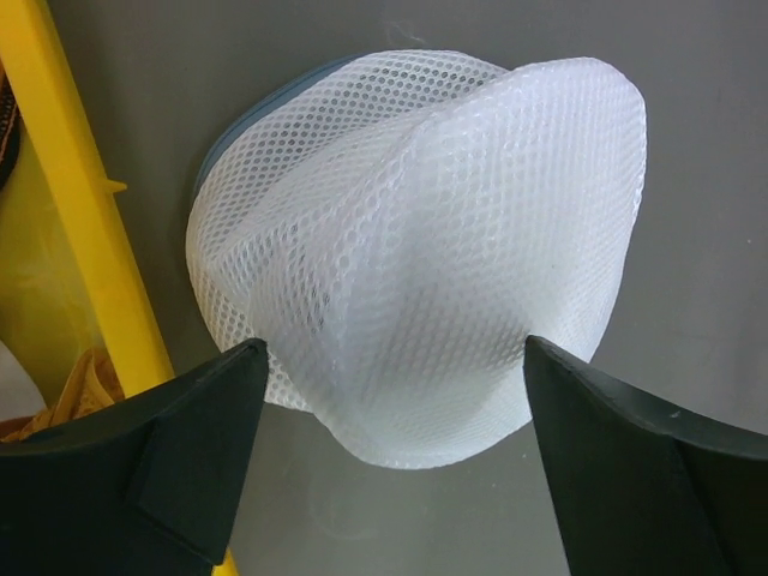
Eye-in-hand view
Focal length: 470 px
How far across, left or right, is the yellow plastic tray @ <73, 294> from the jaws?
left by 14.0 centimeters
Find the depth of the yellow plastic tray @ <73, 294>.
20.4 centimeters
